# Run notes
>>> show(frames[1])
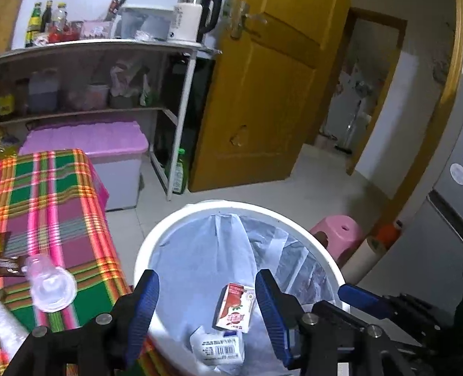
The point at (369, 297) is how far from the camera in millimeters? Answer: It's roughly 158 mm from the lens.
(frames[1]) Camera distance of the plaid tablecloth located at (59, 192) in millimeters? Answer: Looks like 246 mm.
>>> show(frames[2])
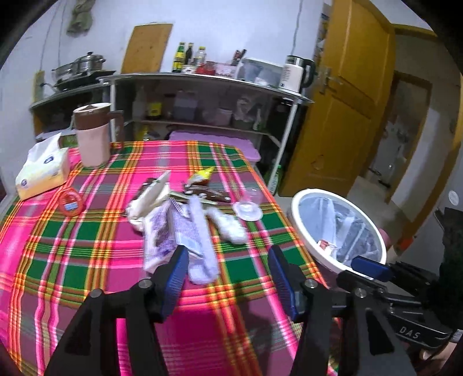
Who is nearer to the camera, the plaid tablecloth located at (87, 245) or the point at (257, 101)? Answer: The plaid tablecloth located at (87, 245), I think.
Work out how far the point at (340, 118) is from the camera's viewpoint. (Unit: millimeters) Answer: About 954 mm.
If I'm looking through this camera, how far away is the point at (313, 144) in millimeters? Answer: Depth: 1057 mm.
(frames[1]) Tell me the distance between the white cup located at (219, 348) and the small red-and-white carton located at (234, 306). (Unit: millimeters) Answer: Looks like 97 mm.
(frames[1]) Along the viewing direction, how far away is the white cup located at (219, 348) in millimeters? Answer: About 210 mm.
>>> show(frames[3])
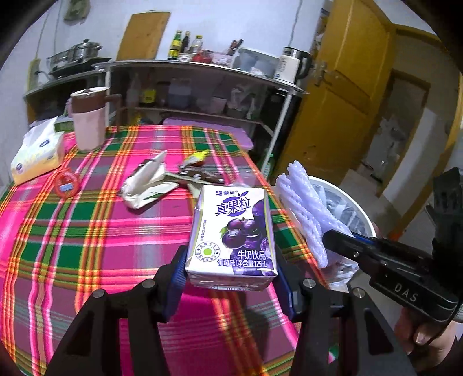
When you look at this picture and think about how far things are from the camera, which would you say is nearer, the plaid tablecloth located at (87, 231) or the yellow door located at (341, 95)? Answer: The closer one is the plaid tablecloth.
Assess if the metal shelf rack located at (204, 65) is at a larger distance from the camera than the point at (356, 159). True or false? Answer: False
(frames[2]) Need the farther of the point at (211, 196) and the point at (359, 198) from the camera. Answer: The point at (359, 198) lies farther out.
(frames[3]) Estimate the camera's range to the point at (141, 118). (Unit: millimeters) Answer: That's 1078 mm.
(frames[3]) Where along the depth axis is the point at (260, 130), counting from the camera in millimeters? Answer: Maybe 1272 mm.
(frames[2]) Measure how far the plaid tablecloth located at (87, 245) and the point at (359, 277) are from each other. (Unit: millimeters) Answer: I get 310 mm.
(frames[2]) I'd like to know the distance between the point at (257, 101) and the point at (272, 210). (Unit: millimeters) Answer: 1151 mm
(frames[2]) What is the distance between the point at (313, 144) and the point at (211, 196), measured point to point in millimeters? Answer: They're about 1038 mm apart.
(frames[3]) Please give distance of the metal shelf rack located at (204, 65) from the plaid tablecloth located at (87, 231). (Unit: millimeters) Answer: Around 853 mm, point to point.
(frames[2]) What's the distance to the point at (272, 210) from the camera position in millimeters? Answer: It's roughly 308 mm from the lens.
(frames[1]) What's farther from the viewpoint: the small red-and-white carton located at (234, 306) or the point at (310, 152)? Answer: The point at (310, 152) is more distant.
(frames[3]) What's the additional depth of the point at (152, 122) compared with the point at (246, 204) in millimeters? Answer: About 1008 mm.
